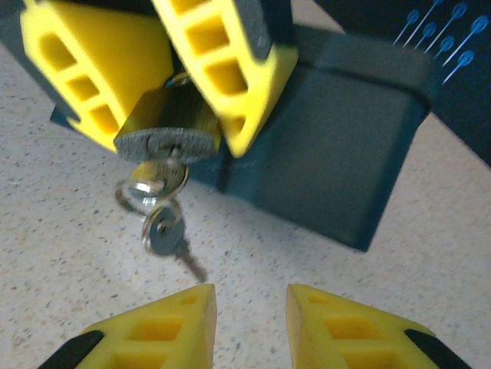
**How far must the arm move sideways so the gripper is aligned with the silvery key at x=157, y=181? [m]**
0.027m to the left

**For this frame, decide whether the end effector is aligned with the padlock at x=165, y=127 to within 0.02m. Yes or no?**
no

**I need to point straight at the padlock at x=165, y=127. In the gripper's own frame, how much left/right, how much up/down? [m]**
0.025m to the left, 0.050m up

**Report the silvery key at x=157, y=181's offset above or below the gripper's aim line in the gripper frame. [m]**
0.036m up

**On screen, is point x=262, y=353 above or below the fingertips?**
below

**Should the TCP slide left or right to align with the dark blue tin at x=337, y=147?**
right

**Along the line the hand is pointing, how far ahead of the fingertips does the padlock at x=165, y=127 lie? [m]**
roughly 0.017m

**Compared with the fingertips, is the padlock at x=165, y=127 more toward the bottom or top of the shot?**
top

